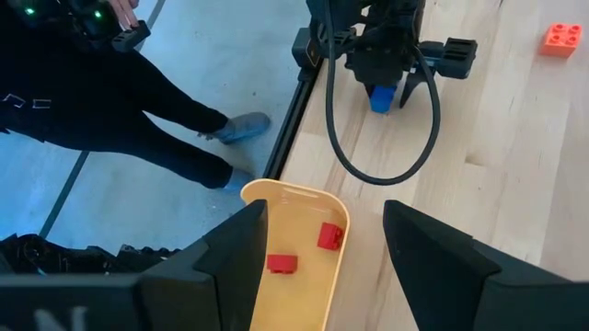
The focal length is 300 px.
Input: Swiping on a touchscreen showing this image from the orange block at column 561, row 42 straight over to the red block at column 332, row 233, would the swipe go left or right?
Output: left
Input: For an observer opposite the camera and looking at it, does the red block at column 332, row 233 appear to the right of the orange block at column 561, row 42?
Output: yes
